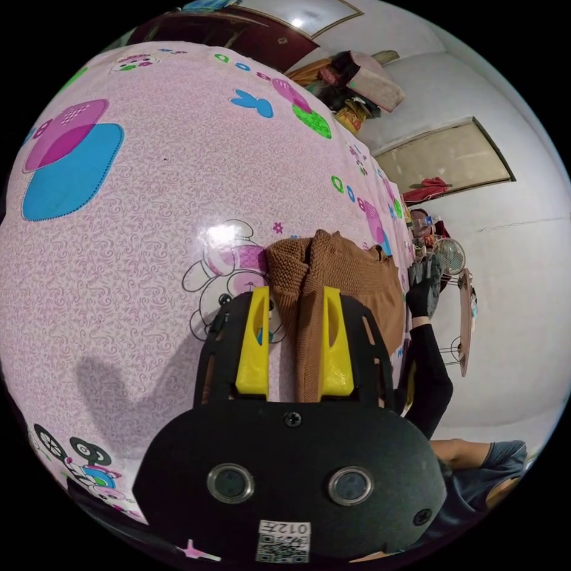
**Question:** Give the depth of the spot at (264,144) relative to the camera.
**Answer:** 9.4 in

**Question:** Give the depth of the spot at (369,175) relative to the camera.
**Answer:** 23.6 in

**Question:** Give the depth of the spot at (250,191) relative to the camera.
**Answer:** 8.4 in

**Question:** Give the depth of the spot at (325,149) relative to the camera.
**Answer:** 14.5 in

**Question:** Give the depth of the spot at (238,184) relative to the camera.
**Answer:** 8.0 in

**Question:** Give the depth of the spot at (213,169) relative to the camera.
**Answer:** 7.1 in

